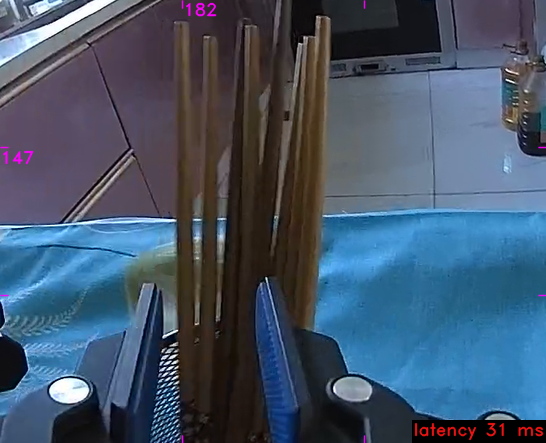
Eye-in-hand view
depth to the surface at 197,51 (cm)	163
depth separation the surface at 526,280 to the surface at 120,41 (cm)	91
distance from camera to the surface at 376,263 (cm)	31
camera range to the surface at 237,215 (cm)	16
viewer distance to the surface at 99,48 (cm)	110
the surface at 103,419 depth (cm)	7
